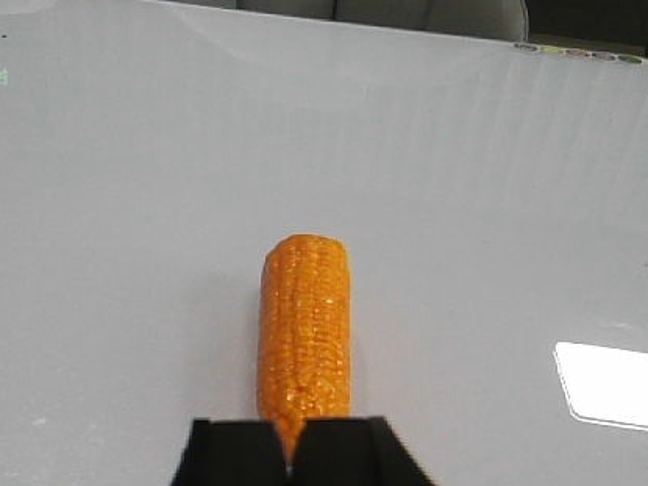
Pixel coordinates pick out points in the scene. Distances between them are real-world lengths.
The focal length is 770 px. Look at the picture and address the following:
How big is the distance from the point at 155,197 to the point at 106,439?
20.7 cm

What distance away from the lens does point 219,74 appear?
0.69 meters

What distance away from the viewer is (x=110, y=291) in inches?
15.54

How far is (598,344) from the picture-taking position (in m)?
0.41

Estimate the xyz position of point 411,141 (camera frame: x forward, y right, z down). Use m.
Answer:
(0.608, 0.068, -0.079)

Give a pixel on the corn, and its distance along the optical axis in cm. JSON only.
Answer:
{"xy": [306, 325], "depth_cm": 32.6}

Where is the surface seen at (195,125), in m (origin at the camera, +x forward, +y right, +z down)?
(0.586, -0.098, -0.089)

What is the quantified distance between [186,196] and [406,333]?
17.8 centimetres

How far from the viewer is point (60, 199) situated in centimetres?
46.8

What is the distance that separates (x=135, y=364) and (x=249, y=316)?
67 millimetres

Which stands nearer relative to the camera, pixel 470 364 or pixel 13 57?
pixel 470 364

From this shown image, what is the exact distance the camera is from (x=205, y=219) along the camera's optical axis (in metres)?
0.47

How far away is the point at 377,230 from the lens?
483 millimetres

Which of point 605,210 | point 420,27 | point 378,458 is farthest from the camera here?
point 420,27

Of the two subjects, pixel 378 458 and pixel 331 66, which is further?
pixel 331 66

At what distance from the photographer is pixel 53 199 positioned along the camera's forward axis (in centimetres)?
46.7

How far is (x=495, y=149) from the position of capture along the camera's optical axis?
2.020ft

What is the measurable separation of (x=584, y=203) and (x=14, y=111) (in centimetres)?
41.7
